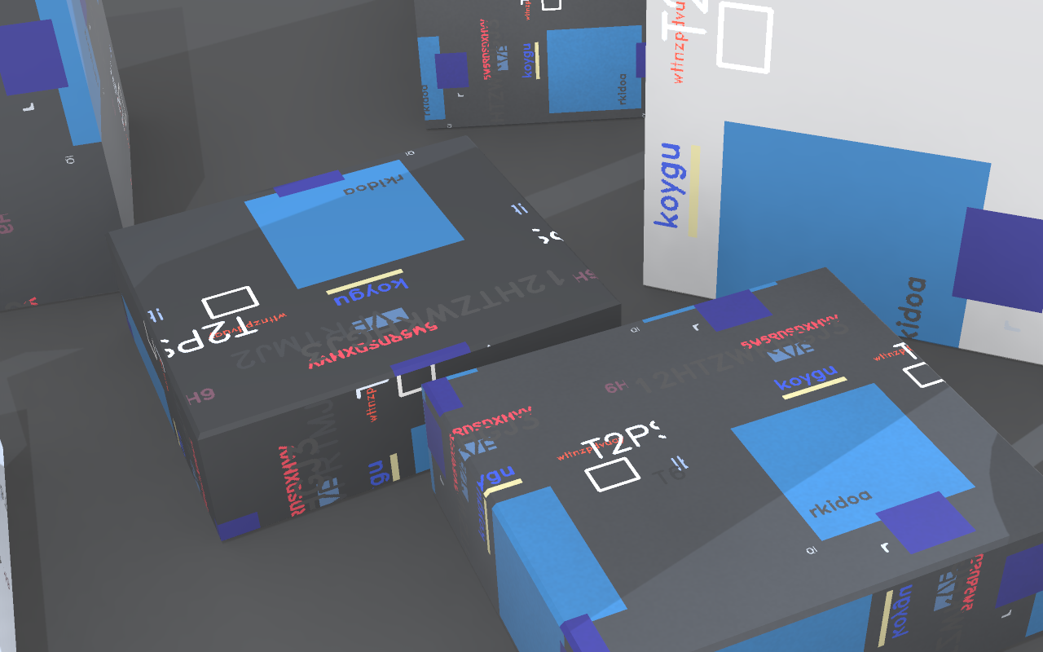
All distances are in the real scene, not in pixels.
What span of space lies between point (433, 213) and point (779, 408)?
9.2 cm

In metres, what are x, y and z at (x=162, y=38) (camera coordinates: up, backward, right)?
(0.086, -0.437, -0.108)

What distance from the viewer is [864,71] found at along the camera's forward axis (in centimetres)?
27.5

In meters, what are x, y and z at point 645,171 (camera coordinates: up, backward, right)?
(0.033, -0.307, 0.026)

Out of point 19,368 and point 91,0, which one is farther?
point 91,0

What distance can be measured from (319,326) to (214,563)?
0.048 meters

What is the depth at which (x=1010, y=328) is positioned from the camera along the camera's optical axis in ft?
0.967

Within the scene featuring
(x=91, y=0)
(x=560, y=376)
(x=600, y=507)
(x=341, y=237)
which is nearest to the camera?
(x=600, y=507)

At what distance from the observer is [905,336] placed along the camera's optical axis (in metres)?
0.306

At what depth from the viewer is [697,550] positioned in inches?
8.77

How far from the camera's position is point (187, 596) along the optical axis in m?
0.257

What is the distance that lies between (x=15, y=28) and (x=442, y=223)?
9.4 cm

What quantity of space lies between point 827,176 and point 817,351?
0.153 feet

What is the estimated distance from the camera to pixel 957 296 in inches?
11.63

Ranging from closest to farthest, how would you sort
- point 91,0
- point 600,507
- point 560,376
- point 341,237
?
point 600,507 < point 560,376 < point 341,237 < point 91,0

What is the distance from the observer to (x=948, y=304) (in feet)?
0.975

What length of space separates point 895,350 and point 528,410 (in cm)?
6.7

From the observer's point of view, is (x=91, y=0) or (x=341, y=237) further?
(x=91, y=0)

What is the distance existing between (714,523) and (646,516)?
1.1 centimetres

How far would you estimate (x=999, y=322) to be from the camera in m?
0.295

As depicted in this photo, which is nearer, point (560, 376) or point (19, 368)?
point (560, 376)

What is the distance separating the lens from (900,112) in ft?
0.907

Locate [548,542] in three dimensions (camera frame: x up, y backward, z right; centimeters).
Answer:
(-3.4, -22.6, 0.4)
